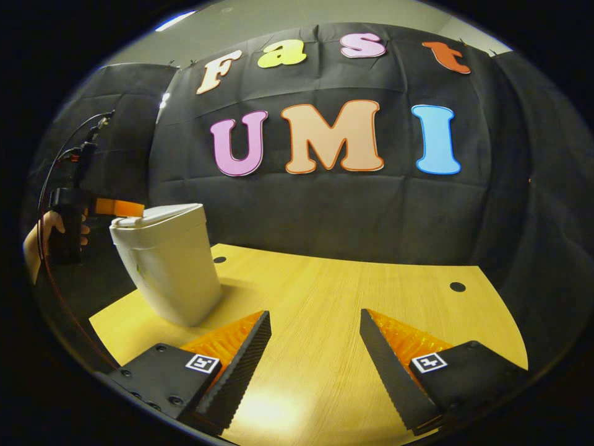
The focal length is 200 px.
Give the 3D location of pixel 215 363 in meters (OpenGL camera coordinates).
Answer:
(-0.039, -0.069, -0.065)

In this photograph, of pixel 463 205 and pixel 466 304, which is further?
pixel 463 205

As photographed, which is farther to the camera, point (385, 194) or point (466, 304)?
point (385, 194)

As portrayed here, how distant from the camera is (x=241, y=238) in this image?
878 millimetres

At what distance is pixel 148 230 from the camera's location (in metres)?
0.288

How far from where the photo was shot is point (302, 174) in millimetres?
695

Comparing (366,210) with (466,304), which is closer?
(466,304)

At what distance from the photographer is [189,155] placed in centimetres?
85.5

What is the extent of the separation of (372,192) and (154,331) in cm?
78.8

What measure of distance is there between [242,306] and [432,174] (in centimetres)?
71.4

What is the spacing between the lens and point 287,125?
65.7 centimetres

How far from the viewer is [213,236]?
3.088 feet

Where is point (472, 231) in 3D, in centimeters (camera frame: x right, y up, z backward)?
(61.0, -1.3, -52.0)

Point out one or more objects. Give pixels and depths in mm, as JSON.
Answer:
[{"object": "yellow bench", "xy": [343, 297], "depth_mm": 482}]

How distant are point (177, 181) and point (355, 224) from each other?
0.916 meters

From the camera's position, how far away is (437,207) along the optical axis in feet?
1.822

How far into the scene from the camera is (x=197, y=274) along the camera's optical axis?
419 millimetres

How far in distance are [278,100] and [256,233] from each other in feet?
1.995
